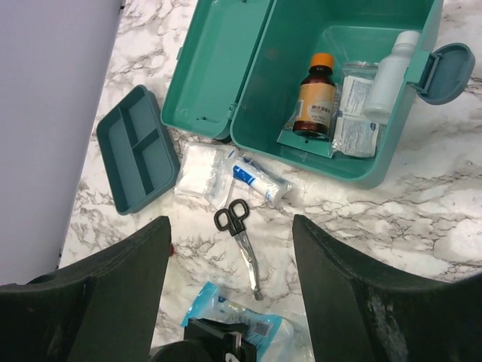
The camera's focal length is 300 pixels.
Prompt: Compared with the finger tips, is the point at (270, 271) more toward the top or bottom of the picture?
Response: bottom

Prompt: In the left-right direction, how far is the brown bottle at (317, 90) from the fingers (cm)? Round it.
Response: right: 10 cm

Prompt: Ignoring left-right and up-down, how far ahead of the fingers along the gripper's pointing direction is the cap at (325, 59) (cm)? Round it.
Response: around 27 cm

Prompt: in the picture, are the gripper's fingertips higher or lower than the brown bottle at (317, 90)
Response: lower

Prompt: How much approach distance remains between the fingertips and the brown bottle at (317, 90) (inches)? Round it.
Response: around 9 in

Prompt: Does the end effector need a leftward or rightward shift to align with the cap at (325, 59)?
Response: right

